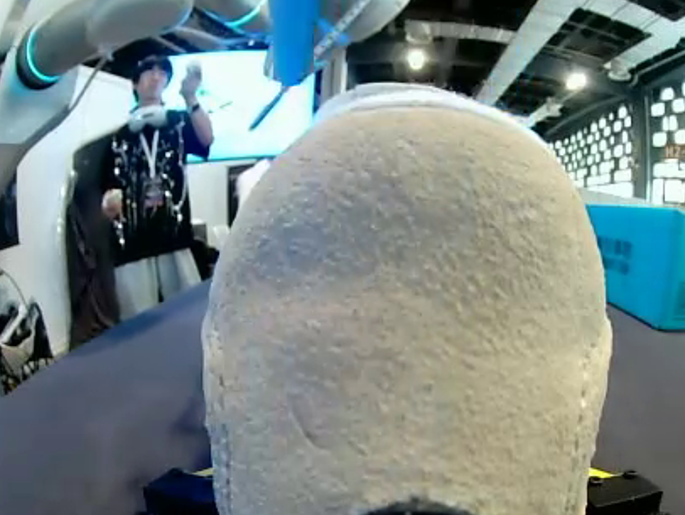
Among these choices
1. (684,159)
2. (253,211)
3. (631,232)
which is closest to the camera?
(253,211)

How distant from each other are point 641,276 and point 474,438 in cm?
43.8

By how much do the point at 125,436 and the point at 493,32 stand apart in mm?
5788

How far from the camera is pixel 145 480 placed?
124 mm

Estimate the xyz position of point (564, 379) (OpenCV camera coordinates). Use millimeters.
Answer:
(34, 18, 45)

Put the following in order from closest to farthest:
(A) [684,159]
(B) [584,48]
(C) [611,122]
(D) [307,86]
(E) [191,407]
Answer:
(E) [191,407] → (D) [307,86] → (A) [684,159] → (B) [584,48] → (C) [611,122]

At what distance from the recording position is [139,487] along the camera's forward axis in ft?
0.393

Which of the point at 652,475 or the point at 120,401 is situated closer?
the point at 652,475

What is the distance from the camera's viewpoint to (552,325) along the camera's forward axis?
4.7cm

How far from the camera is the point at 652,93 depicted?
12.449 ft

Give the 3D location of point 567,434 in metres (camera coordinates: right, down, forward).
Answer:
(0.035, 0.027, 0.042)

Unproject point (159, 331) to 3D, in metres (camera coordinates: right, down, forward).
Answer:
(-0.200, 0.069, 0.342)

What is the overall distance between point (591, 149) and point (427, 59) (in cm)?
346.4

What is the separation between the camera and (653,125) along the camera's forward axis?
12.858 ft

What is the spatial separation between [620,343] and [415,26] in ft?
18.719

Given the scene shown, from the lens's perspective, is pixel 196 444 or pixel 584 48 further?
pixel 584 48

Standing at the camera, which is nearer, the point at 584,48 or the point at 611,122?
the point at 584,48

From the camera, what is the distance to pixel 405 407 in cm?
4.4

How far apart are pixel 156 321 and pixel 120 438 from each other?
243 mm

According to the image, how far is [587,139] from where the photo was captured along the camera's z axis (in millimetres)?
5393

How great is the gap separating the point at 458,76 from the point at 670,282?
23.430 feet

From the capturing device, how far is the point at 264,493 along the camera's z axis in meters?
0.046

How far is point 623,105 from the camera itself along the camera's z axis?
448.4 cm
